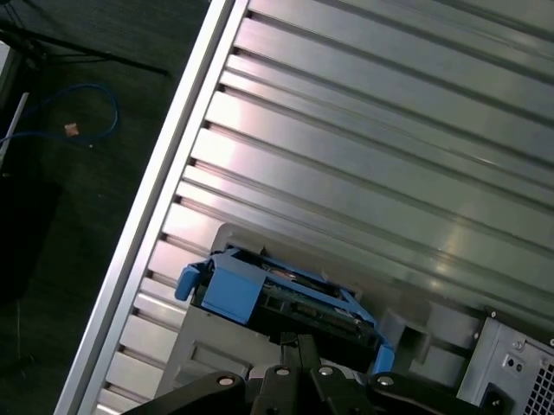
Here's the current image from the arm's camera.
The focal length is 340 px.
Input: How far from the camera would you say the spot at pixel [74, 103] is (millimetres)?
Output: 1196
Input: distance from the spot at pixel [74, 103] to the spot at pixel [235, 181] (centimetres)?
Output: 114
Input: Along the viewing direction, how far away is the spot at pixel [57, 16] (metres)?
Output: 1.21
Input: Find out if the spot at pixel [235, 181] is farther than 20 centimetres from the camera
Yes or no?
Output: yes
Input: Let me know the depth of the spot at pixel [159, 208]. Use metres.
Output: 0.34
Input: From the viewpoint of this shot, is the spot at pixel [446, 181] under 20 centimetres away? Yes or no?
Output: no
